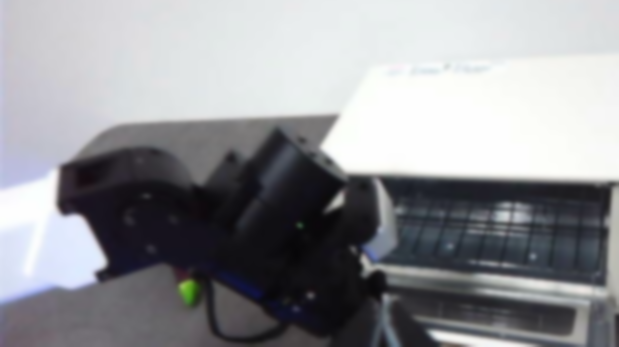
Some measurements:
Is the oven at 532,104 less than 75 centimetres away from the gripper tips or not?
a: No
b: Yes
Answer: b: Yes
